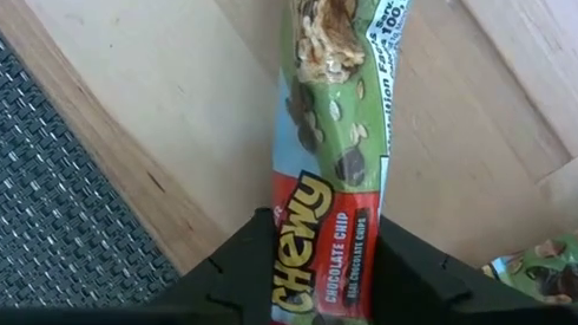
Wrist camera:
How much more distant than the green chewy bar at (342, 106) is pixel (59, 121)? 1.2 inches behind.
Which is nearer to the camera, would you say: pixel (126, 101) or pixel (359, 317)? Pixel (359, 317) is in front.
What distance is pixel (58, 233) from the camera at? Depth: 4.5 inches.
From this vantage point, how far off is pixel (229, 23)? Approximately 4.2 inches.
How far are pixel (359, 317) and pixel (58, 233) from each other? Approximately 3.6 inches.
Tell me the distance from the camera to pixel (251, 190). Pixel (251, 190) sits about 4.4 inches away.
Please tell me the depth of pixel (264, 33) as seen from the camera. 4.2 inches or so.
